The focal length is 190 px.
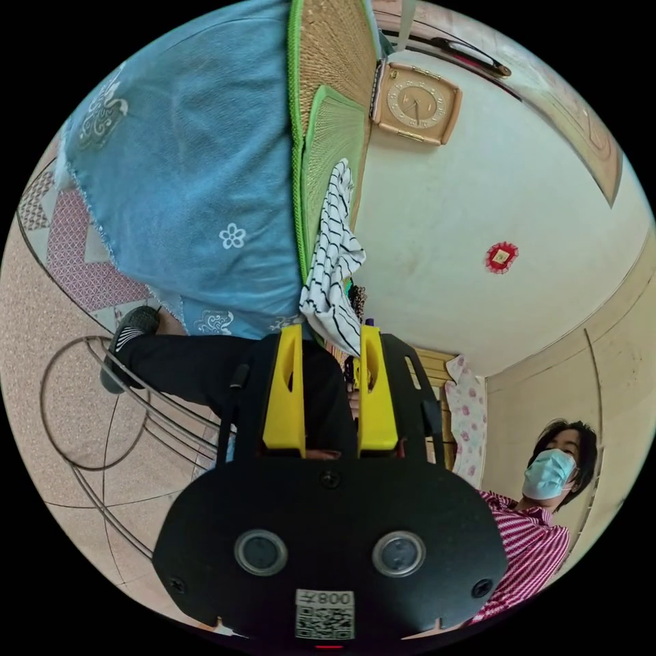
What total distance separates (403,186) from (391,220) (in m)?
0.223

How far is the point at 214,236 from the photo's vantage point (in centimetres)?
12.6

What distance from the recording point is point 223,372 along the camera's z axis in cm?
25.2

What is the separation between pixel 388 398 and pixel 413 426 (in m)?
0.016

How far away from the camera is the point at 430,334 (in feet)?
6.121

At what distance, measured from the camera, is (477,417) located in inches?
64.02

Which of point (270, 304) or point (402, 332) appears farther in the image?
point (402, 332)

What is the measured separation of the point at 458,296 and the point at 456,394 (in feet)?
3.659

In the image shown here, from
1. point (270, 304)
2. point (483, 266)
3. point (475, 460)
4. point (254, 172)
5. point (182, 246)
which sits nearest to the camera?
point (254, 172)

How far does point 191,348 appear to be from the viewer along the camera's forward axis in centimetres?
27.5

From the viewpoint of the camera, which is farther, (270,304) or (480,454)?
(480,454)

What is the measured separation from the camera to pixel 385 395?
77 millimetres

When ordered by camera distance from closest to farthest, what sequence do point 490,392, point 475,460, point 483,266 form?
1. point 483,266
2. point 475,460
3. point 490,392

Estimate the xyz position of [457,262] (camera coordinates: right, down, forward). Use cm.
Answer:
(86.4, -48.7, 108.8)

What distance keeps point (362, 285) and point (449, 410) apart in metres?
1.586

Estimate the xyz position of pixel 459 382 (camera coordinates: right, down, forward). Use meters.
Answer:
(1.465, 0.553, 1.855)

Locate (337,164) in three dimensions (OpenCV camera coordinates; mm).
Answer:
(12, -275, 240)

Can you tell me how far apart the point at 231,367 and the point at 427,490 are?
278mm

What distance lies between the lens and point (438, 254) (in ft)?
3.570

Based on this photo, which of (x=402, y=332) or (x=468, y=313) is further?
(x=402, y=332)

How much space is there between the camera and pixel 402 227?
100.1 cm

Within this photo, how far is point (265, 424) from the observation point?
0.066m

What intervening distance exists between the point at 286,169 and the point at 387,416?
155 mm
